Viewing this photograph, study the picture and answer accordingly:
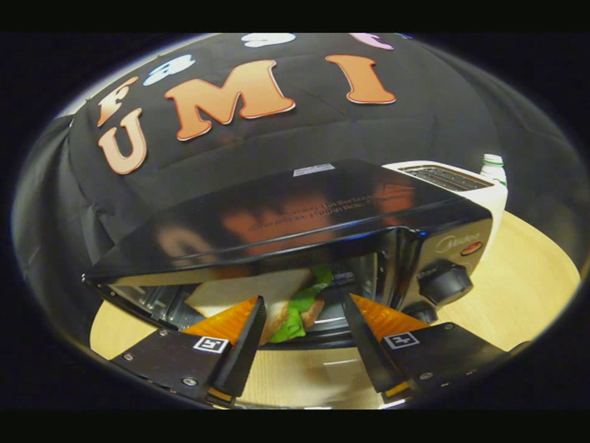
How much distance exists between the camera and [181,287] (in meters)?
0.26

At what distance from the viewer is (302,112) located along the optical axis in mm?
410

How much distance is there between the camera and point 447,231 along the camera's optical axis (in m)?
0.08

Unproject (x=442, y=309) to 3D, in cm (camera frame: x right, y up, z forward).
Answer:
(17.9, -12.2, 17.3)

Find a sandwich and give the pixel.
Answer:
[267, 295]

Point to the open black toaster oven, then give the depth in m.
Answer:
[297, 227], 0.116 m

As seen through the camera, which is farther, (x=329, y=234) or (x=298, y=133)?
(x=298, y=133)

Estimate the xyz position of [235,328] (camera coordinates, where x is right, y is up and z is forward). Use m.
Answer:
(-0.034, -0.067, 0.094)

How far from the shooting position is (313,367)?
16.5 centimetres

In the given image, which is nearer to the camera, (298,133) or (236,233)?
(236,233)

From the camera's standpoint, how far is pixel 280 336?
0.13 metres

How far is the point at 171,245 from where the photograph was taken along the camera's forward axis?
0.14m

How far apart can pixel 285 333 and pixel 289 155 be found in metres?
0.45

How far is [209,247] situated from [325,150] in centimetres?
43.5

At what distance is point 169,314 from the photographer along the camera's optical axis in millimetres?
210

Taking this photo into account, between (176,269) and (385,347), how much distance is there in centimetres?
12.3

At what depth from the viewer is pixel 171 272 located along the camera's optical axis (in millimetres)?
107

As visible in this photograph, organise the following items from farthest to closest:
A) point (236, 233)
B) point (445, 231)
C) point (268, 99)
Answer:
point (268, 99)
point (236, 233)
point (445, 231)

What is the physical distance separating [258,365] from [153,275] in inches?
6.99
